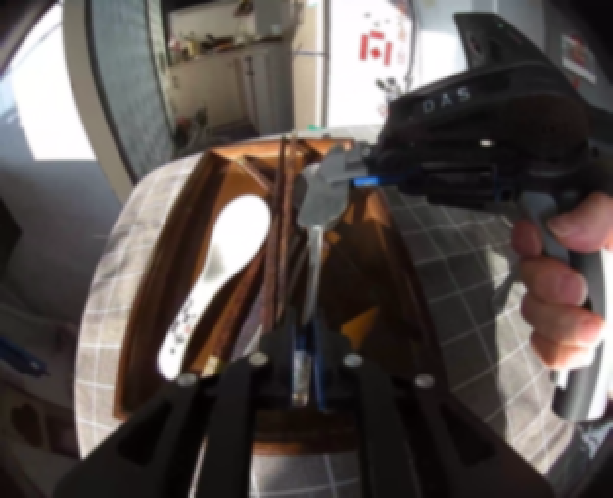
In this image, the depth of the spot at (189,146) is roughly 1.325 m.
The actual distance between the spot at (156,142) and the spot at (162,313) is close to 1.212 m.
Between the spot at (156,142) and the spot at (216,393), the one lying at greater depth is the spot at (156,142).
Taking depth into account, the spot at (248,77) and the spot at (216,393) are 1.775 m apart.
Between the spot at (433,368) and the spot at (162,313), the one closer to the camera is the spot at (433,368).
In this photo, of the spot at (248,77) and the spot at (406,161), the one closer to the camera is the spot at (406,161).
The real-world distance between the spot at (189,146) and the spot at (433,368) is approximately 1.673 m.
